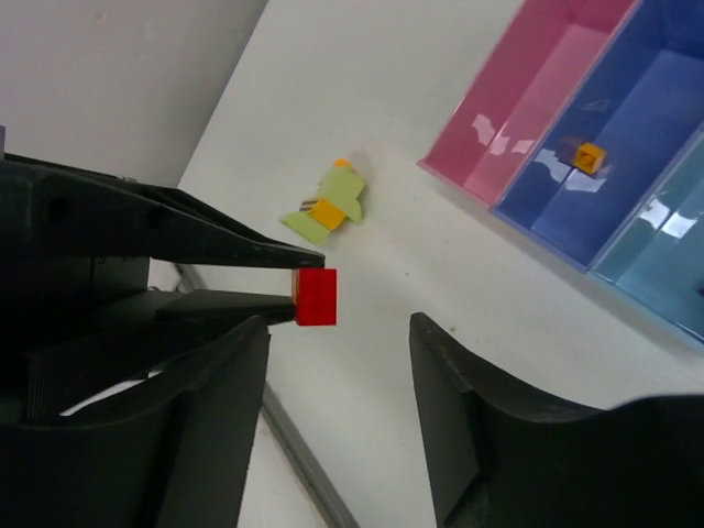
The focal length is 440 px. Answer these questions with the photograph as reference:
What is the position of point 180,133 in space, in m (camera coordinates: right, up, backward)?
(-0.306, 0.236, -0.764)

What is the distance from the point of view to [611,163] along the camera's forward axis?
0.315 meters

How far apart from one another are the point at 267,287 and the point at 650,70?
1.413 ft

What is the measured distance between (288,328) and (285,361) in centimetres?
3.8

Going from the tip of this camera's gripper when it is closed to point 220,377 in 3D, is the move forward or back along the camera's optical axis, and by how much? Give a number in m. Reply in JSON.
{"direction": "back", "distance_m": 0.051}

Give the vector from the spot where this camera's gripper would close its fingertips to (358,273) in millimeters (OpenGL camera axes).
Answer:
(9, 13, -305)

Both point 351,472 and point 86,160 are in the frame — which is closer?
point 351,472

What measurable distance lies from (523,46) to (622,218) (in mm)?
148

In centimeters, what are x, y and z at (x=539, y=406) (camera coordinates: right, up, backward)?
(3.0, -2.3, -7.0)

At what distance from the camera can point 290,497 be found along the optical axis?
0.467m

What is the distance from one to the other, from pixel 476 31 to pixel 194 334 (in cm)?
39.2

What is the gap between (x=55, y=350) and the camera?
0.114 m

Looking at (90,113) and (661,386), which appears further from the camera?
(90,113)

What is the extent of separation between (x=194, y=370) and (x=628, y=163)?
33.0 centimetres

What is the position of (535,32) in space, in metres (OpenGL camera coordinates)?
(0.138, 0.179, -0.327)

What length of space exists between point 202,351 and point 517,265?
29.8 cm

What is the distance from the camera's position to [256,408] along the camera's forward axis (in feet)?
0.432

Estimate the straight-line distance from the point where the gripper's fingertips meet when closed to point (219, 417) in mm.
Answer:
60

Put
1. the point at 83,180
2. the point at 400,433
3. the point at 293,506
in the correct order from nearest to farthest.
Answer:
the point at 83,180 → the point at 400,433 → the point at 293,506

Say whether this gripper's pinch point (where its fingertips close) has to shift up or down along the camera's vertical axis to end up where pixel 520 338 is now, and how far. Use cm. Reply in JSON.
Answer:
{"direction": "down", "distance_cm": 3.7}

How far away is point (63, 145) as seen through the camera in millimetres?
659

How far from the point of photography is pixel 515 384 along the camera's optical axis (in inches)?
3.35

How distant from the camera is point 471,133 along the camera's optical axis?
35.3cm

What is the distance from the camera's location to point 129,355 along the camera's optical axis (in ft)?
0.452

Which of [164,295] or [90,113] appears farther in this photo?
[90,113]

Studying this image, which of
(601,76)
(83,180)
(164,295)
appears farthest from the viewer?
(601,76)

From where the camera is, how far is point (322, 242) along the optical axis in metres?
0.454
